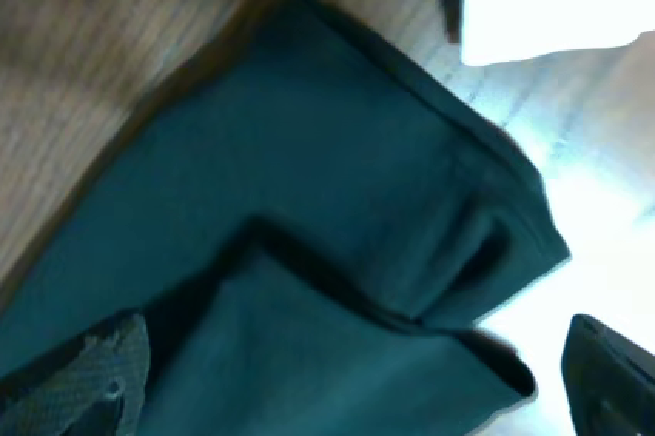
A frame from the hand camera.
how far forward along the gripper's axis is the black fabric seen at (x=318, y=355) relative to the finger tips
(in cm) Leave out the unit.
5.5
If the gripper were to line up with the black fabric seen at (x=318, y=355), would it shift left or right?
left
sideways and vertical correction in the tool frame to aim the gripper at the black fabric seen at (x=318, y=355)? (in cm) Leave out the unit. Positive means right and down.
(-1.3, 5.6)
